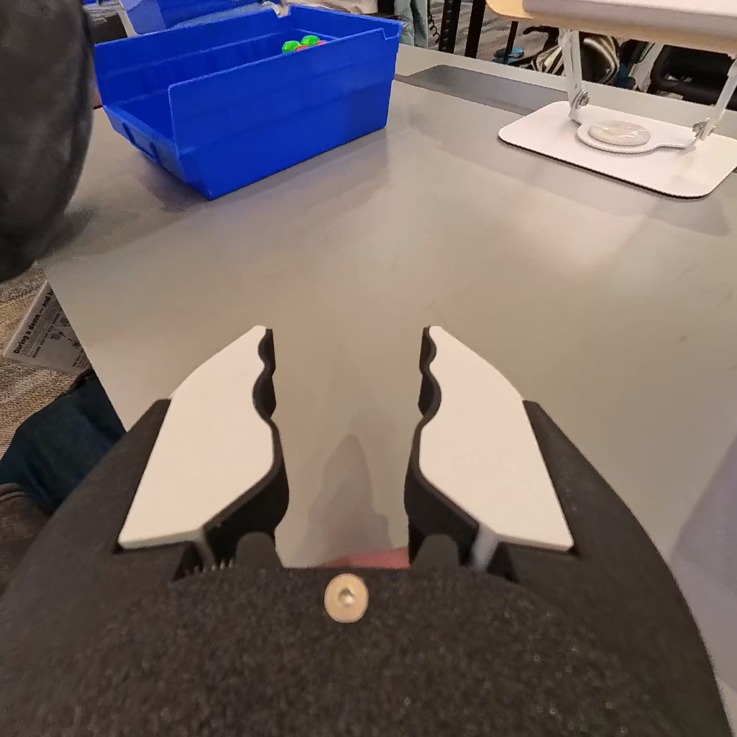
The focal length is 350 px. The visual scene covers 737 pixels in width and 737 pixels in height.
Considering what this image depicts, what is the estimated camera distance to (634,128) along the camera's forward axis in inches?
16.21

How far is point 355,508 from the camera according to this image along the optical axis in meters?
0.180

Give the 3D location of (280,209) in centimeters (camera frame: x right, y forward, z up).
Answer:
(-9.2, 34.5, 16.2)

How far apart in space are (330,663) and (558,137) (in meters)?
0.542

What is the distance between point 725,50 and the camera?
0.875 ft

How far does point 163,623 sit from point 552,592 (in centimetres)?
5.6

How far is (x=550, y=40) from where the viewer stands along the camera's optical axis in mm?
2231

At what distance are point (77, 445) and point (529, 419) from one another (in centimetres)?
38.6

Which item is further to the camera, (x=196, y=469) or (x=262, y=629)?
(x=196, y=469)

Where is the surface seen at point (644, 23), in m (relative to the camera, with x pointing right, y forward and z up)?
(0.214, 0.278, 0.272)

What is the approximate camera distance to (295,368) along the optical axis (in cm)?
23.0

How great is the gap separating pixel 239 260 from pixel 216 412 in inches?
9.84

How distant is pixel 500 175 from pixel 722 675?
0.401 metres

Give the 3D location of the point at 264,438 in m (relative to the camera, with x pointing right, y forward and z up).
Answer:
(-0.024, 0.079, -0.016)

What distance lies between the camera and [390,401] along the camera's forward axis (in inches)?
8.52

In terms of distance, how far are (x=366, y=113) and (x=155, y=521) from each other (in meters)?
0.497

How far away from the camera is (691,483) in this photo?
7.44 inches

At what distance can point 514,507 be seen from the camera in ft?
0.224

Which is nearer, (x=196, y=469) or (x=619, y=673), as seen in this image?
(x=619, y=673)

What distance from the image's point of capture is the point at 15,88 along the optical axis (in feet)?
0.766
